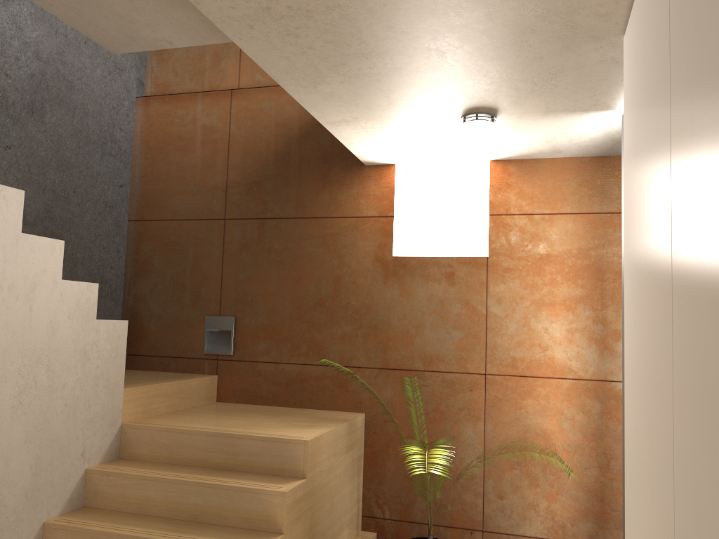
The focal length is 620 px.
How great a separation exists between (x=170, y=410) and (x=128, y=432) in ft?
1.52

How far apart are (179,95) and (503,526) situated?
3628mm

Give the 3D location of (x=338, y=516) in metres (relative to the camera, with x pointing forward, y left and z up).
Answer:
(3.43, 0.12, -1.36)

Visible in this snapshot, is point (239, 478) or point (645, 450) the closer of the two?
point (645, 450)

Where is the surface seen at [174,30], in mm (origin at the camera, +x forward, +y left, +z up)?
(2909, 864, 1117)

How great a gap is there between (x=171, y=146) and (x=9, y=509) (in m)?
2.70

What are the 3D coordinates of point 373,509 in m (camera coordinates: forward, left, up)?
(3.87, -0.09, -1.49)

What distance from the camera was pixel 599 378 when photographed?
3571 mm

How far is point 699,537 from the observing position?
1079 mm

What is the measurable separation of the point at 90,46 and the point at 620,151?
345 cm

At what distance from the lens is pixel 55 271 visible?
2820 millimetres

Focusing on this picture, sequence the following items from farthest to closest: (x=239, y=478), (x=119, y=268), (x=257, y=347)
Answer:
(x=119, y=268), (x=257, y=347), (x=239, y=478)

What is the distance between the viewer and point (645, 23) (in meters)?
1.70

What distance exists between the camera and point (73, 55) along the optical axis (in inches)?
158

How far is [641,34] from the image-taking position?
177 centimetres

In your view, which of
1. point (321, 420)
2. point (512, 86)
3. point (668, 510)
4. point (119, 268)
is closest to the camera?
point (668, 510)

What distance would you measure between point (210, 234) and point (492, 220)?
6.36 feet

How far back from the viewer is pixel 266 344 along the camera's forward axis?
13.7 feet

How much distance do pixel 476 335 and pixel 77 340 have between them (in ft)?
7.26

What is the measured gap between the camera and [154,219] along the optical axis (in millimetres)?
4499

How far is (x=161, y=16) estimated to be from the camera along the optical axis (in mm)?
2777

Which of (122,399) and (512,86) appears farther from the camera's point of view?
(122,399)

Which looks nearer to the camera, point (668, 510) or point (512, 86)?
point (668, 510)
